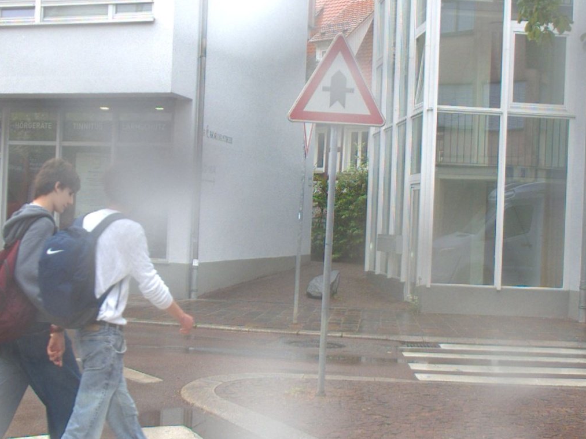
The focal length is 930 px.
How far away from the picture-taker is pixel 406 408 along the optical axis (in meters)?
7.64

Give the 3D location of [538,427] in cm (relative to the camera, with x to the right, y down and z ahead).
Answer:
(181, 147, 698)

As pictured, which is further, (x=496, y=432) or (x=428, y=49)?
(x=428, y=49)

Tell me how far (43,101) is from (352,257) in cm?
1203

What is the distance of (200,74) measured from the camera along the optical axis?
16.8 metres

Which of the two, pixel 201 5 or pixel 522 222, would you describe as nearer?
pixel 201 5

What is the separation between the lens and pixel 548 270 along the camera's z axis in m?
17.9

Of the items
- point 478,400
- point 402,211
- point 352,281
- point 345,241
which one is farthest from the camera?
point 345,241

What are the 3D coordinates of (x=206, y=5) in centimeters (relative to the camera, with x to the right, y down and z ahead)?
(-154, -365, 1666)

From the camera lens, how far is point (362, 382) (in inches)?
342

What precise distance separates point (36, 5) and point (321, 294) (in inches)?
284

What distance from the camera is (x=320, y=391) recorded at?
826 centimetres

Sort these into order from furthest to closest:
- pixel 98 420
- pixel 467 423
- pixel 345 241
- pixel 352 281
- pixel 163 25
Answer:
pixel 345 241, pixel 352 281, pixel 163 25, pixel 467 423, pixel 98 420

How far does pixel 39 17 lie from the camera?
54.1ft

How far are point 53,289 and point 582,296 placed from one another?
13.4 metres

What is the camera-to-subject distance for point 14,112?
18854mm

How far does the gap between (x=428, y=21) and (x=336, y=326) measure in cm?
562

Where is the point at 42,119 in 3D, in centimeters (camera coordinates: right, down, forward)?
(-505, -192, 1867)

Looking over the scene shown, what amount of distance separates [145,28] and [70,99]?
2.17 meters

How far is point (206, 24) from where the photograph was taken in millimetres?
16669

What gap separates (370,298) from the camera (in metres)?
17.7

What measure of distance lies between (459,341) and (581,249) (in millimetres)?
4307

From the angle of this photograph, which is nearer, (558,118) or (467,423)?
(467,423)
